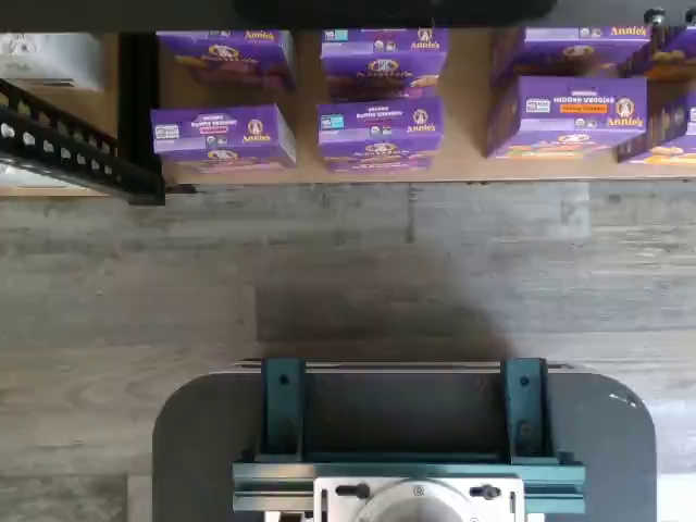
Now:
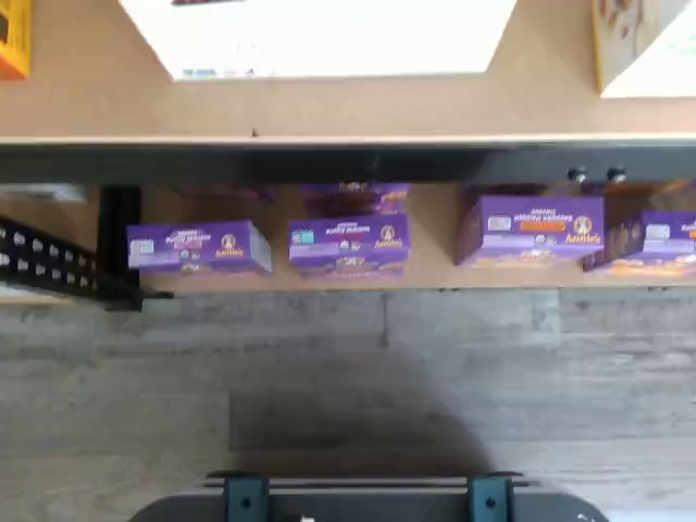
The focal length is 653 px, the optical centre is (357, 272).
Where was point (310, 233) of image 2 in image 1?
[339, 117]
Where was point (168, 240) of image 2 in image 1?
[193, 125]
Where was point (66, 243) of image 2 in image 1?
[90, 126]
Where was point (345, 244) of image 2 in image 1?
[376, 129]
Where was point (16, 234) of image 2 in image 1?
[41, 114]
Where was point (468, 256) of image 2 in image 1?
[501, 144]
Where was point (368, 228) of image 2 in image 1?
[400, 112]
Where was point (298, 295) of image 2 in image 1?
[322, 189]
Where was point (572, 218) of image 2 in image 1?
[614, 100]
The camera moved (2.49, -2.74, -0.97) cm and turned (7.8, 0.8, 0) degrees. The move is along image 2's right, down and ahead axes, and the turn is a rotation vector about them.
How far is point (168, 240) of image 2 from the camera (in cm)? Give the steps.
Same point in image 1: (193, 125)
Lens distortion: small
Corrected for the turn = (193, 125) rotated by (-7.8, -0.8, 0) degrees = (187, 216)
Parallax in y = 216 - 240 = -24 px
Pixels from centre = 216 - 272 = -56 px
Depth = (focal length * move down - pixels from centre * move ahead) / parallax = (653 * (-2.74) - (-56) * (-0.97)) / (-24) = (-1789.22 - 54.32) / (-24) = -1843.54 / (-24) = 76.8 cm
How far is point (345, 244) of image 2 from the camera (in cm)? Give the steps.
Same point in image 1: (376, 129)
Lens distortion: small
Corrected for the turn = (376, 129) rotated by (-7.8, -0.8, 0) degrees = (367, 220)
Parallax in y = 220 - 244 = -24 px
Pixels from centre = 220 - 272 = -52 px
Depth = (focal length * move down - pixels from centre * move ahead) / parallax = (653 * (-2.74) - (-52) * (-0.97)) / (-24) = (-1789.22 - 50.44) / (-24) = -1839.66 / (-24) = 76.7 cm
